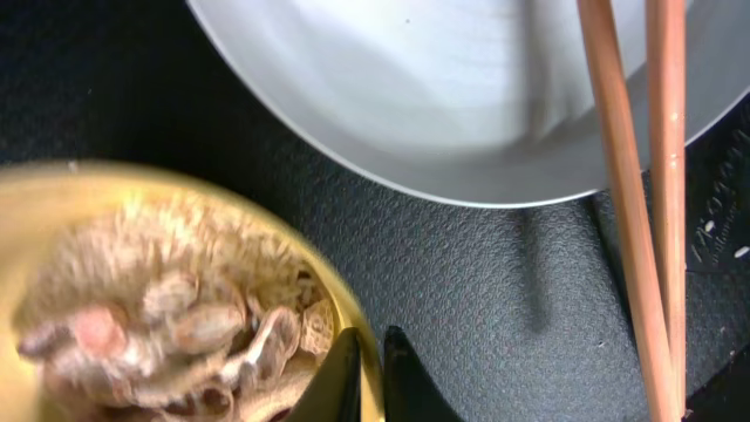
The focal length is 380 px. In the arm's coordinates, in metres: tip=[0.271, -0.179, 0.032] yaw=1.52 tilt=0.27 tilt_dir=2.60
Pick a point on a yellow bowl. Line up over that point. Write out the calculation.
Yellow bowl: at (59, 194)
Where the gripper would land: (357, 282)
Offset right in the picture ≈ -0.083 m
Offset up in the picture ≈ 0.036 m
Picture right, in the arm's axes = (cos(yaw), sin(yaw)) = (cos(1.52), sin(1.52)) = (0.051, 0.999)
Picture up, in the arm's axes = (-sin(yaw), cos(yaw)) = (-0.999, 0.051)
Move = offset right × picture right + offset up × picture up = -0.083 × (0.051, 0.999) + 0.036 × (-0.999, 0.051) = (-0.040, -0.081) m
Target = tip + move = (0.271, -0.179) + (-0.040, -0.081) = (0.231, -0.260) m
Length of the move = √((-0.040)² + (-0.081)²) = 0.090 m
Already lined up (within 0.02 m)? 0.090 ≥ 0.02, so no
